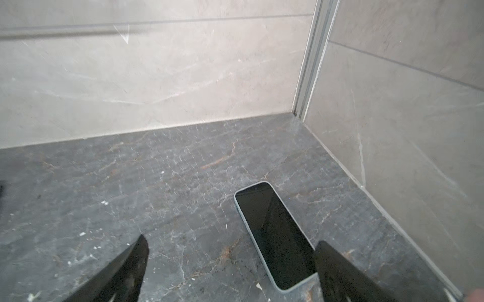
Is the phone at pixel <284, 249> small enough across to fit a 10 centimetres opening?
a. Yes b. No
a
